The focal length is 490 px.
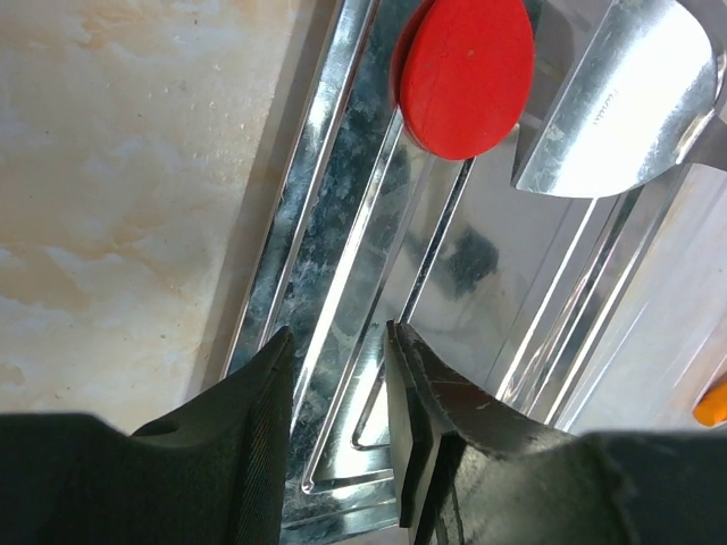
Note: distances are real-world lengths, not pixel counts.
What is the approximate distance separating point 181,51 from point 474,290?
0.556 feet

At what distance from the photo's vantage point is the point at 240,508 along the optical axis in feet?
0.235

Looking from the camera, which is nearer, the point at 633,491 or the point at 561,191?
the point at 633,491

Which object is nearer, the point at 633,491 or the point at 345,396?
the point at 633,491

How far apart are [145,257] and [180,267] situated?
0.011 metres

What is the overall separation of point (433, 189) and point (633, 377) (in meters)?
0.323

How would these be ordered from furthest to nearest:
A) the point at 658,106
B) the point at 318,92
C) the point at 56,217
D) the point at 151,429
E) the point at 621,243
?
1. the point at 621,243
2. the point at 658,106
3. the point at 318,92
4. the point at 56,217
5. the point at 151,429

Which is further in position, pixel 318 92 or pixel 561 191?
pixel 561 191

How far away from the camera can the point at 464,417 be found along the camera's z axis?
3.36 inches

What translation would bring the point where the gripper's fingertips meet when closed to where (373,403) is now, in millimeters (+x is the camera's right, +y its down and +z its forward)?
(10, 44, 88)

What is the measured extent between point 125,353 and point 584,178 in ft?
0.666

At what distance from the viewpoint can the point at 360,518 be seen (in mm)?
267

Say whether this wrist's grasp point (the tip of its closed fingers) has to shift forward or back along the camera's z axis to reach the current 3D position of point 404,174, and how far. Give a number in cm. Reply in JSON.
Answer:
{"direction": "forward", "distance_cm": 4.0}

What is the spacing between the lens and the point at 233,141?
148 mm

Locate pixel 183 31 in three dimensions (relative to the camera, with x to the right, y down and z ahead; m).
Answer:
(-0.048, -0.065, 0.129)

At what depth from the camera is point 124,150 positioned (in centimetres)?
13.2

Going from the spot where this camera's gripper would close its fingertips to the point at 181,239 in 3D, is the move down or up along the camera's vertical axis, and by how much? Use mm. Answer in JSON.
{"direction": "up", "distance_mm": 30}

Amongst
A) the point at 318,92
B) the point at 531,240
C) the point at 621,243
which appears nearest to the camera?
the point at 318,92

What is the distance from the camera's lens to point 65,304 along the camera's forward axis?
0.460ft

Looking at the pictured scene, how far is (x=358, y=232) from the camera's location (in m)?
0.188

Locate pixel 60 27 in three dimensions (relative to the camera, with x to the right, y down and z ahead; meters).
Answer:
(-0.073, -0.059, 0.114)

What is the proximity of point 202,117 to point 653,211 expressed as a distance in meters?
0.294

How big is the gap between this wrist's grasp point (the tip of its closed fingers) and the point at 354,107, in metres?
0.077

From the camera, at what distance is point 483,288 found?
249 mm

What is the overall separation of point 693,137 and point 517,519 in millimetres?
233

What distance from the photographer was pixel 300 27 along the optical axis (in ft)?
0.476

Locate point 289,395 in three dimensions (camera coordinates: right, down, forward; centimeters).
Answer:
(-2.0, 3.3, 12.9)
